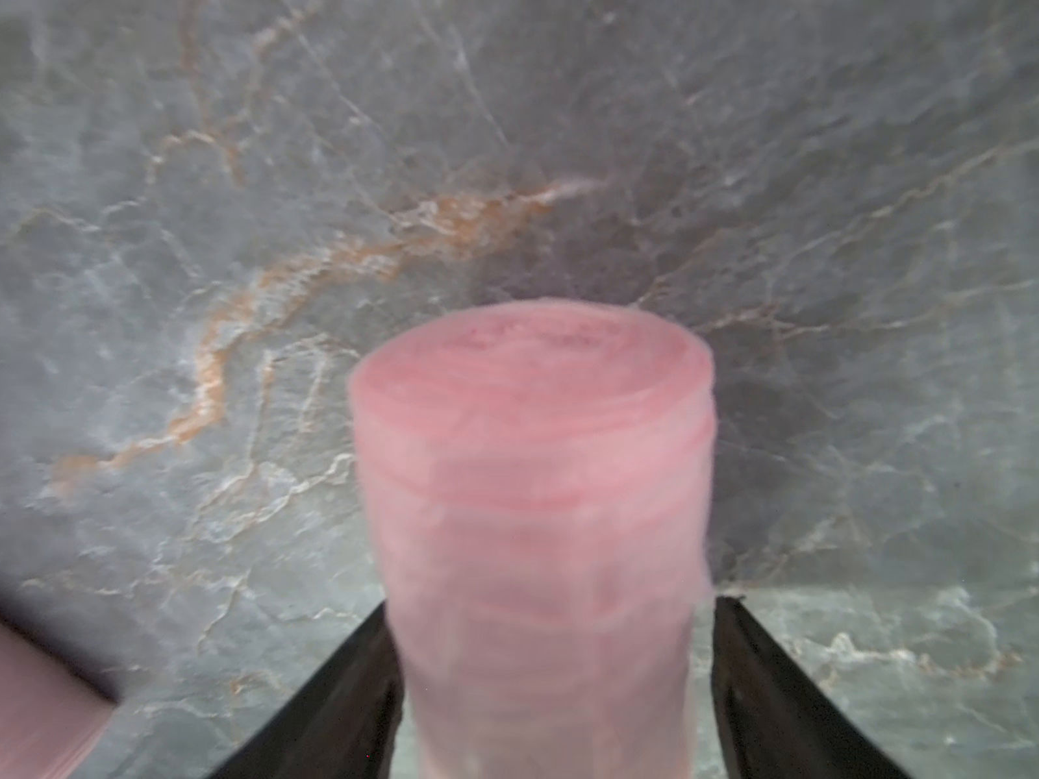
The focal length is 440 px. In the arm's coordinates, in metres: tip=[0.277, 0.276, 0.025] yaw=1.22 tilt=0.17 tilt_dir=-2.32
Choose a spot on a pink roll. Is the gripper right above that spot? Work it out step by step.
Pink roll: at (55, 718)
Going straight down, the gripper lands at: (564, 575)
Error right in the image ≈ -0.175 m
Error up in the image ≈ -0.078 m
Image right, in the arm's axes = (cos(yaw), sin(yaw)) = (cos(1.22), sin(1.22)) = (0.344, 0.939)
Image up, in the arm's axes = (-sin(yaw), cos(yaw)) = (-0.939, 0.344)
Move = error right * image right + error up * image up = -0.175 * (0.344, 0.939) + (-0.078) * (-0.939, 0.344) = (0.013, -0.191) m
Target = tip + move = (0.277, 0.276) + (0.013, -0.191) = (0.290, 0.085) m
Distance to move = sqrt(0.013^2 + (-0.191)^2) = 0.191 m
Lined up (within 0.02 m)? 0.191 >= 0.02, so no
